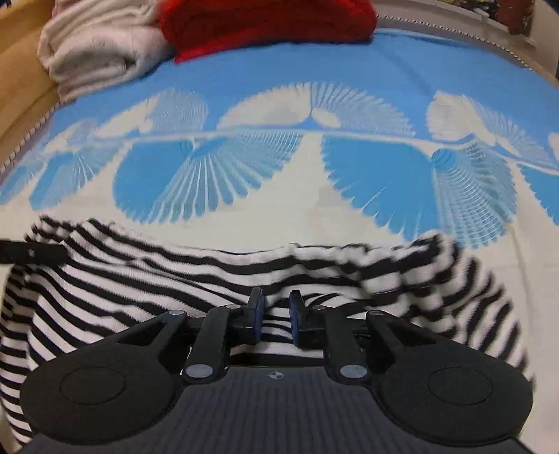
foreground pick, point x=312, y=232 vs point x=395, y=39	Point x=312, y=232.
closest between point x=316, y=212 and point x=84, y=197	Point x=316, y=212.
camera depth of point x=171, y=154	33.7 cm.
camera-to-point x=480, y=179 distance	23.5 cm.
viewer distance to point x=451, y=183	23.9 cm.
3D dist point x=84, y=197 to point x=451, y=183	49.2 cm.
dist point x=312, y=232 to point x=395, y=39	72.9 cm.
